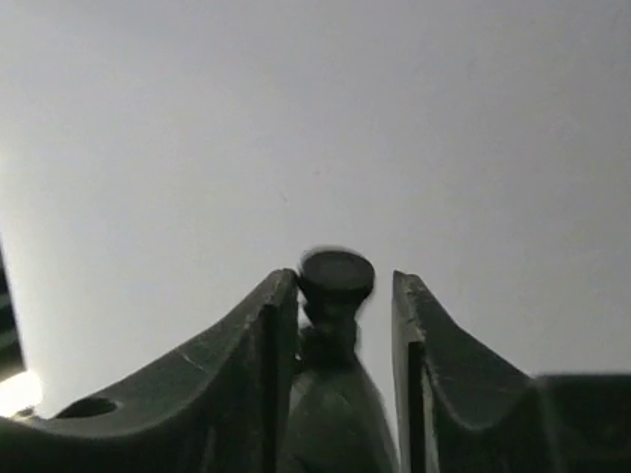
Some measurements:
- lens-to-surface at column 24, row 18 distance (cm): 75.5
- depth of the surface at column 192, row 436 (cm): 7.6
- the surface at column 35, row 201/the surface at column 628, row 115 farther from lens: surface at column 35, row 201
- closer to camera (the surface at column 91, row 369 vs the surface at column 607, row 88): surface at column 607, row 88
- distance camera to the surface at column 386, row 140 (cm): 66.2
- 3D distance between the surface at column 24, row 18 and the surface at column 192, row 436 (cm): 79.5
